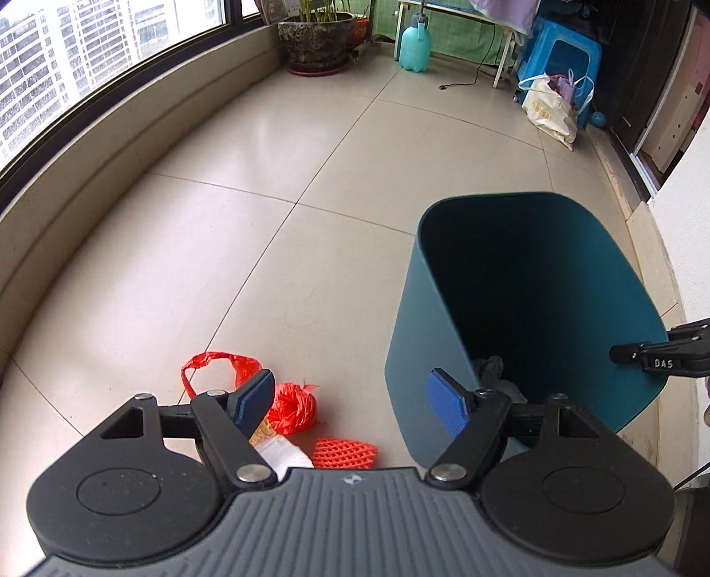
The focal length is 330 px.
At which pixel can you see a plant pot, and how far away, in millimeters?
(317, 45), 937 millimeters

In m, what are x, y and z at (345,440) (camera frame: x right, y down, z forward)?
(-0.008, 0.193, 0.410)

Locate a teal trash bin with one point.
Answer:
(425, 337)

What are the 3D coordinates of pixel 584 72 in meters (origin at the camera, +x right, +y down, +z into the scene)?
(0.895, -0.855, 0.829)

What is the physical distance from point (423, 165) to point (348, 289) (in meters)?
0.40

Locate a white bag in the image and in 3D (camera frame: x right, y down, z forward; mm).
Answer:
(550,108), at (669, -623, 847)

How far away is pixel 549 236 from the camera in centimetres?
30.5

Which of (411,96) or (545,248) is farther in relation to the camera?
(411,96)

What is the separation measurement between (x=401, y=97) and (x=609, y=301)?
96.6cm

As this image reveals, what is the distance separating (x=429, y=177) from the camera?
0.72 m

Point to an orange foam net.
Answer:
[344,452]

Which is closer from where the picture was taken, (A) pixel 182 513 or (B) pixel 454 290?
(A) pixel 182 513

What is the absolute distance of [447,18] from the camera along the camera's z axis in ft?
3.66

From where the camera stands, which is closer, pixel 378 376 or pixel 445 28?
pixel 378 376

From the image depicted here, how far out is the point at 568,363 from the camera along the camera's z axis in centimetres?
33.0

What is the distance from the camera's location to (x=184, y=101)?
2.437 ft

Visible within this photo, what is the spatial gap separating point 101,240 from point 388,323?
639mm

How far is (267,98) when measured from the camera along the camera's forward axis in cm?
92.7

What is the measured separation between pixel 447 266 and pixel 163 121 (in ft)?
2.74

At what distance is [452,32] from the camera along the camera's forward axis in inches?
45.99

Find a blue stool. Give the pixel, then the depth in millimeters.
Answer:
(564, 58), 832 millimeters

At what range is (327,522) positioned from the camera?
1.85 inches

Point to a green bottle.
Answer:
[415,42]
